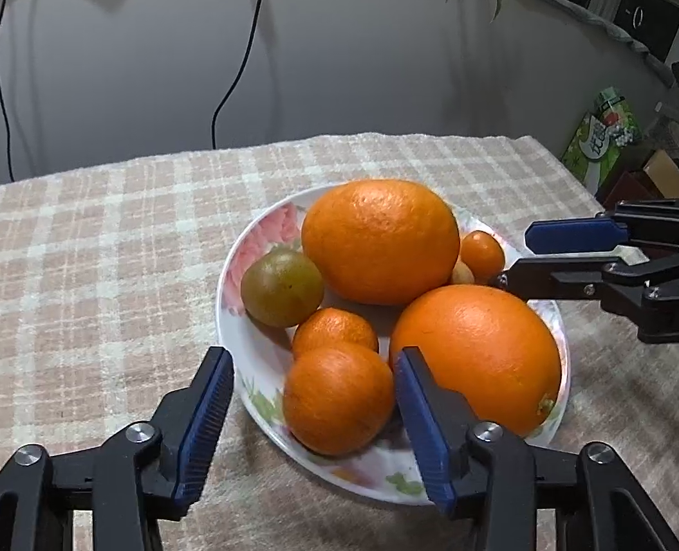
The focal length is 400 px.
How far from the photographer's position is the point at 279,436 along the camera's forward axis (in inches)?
5.03

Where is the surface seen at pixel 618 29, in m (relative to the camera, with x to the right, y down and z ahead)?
(0.553, -0.459, 0.507)

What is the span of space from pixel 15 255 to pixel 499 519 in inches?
10.29

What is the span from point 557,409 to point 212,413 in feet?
0.496

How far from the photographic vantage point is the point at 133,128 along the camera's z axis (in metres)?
0.380

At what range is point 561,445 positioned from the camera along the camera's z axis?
17.6 centimetres

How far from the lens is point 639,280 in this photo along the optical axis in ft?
0.402

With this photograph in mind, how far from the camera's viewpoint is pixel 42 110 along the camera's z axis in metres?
0.310

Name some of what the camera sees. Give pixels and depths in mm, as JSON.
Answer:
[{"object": "green-brown fruit", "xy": [282, 287], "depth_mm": 152}, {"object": "mandarin", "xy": [338, 400], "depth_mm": 115}, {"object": "white floral plate", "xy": [258, 361], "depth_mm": 154}]

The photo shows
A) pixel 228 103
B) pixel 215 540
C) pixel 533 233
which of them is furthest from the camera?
pixel 228 103

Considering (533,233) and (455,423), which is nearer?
(455,423)

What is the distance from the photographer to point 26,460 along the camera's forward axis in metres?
0.057

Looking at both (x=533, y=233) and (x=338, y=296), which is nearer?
(x=338, y=296)

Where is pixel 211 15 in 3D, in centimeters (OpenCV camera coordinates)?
(-12.6, -26.2, 32.2)

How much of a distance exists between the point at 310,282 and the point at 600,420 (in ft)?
0.630

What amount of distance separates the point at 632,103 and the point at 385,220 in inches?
37.33

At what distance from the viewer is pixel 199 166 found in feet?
0.874

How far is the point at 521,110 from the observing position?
59.4cm
